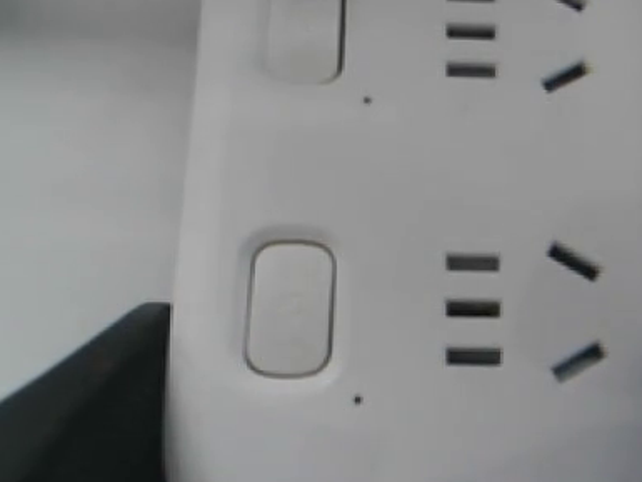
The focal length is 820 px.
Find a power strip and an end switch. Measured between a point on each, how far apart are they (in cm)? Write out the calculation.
Power strip: pixel (426, 142), depth ≈ 11.4 cm
End switch: pixel (290, 304), depth ≈ 10.7 cm
Difference in the image plane ≈ 2.8 cm
Depth difference = 11.4 - 10.7 = 0.7 cm
Distance = sqrt(difference in the image plane^2 + depth difference^2) = sqrt(2.8^2 + 0.7^2) = 2.9 cm
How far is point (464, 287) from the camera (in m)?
0.11
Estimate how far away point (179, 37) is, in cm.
14.7
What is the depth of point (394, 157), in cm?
11.3
